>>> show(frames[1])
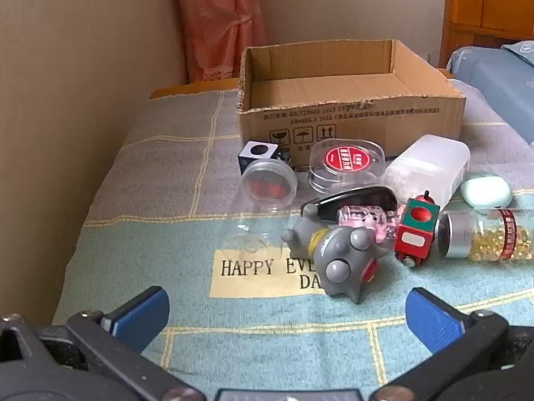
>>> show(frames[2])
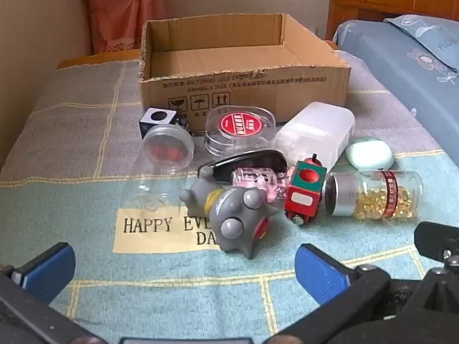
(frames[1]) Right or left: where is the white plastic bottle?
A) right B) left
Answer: A
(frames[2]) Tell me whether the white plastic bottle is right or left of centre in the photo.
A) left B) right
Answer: B
